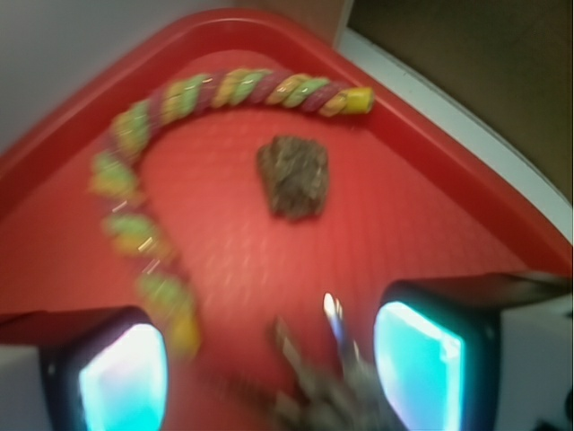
Need depth of the surface at (435, 153) from the camera.
147 mm

Give me the range from the camera to the surface at (308, 240).
143 mm

how far between the surface at (435, 153) and the surface at (32, 148)
199 mm

